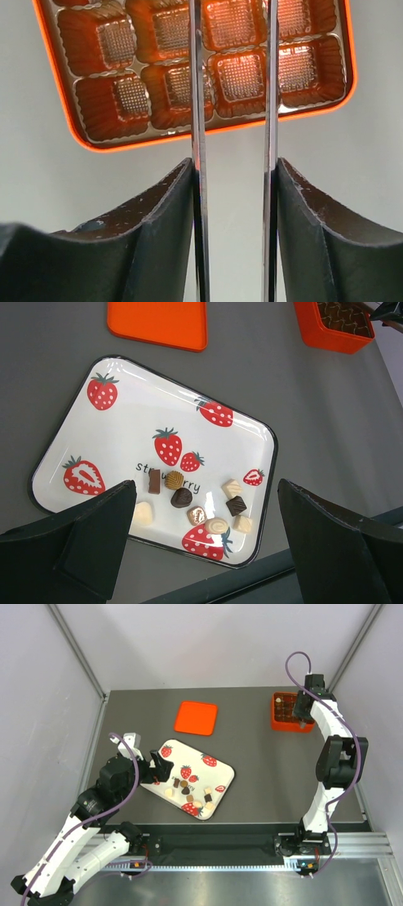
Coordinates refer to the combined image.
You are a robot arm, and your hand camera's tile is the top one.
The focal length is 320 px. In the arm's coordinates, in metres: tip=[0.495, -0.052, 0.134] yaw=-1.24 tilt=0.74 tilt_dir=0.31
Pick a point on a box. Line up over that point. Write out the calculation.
Box: at (117, 41)
Going straight down, the gripper lands at: (234, 128)
Error right in the image ≈ -0.088 m
Error up in the image ≈ 0.067 m
Image right, in the arm's axes = (cos(yaw), sin(yaw)) = (cos(-1.24), sin(-1.24)) = (0.325, -0.946)
Image up, in the arm's axes = (-sin(yaw), cos(yaw)) = (0.946, 0.325)
Move = error right × image right + error up × image up = -0.088 × (0.325, -0.946) + 0.067 × (0.946, 0.325) = (0.035, 0.105) m
Target = tip + move = (0.495, -0.052) + (0.035, 0.105) = (0.530, 0.053) m
Distance to move = √(0.035² + 0.105²) = 0.111 m
Lined up to begin with (within 0.02 m)? 0.111 ≥ 0.02, so no
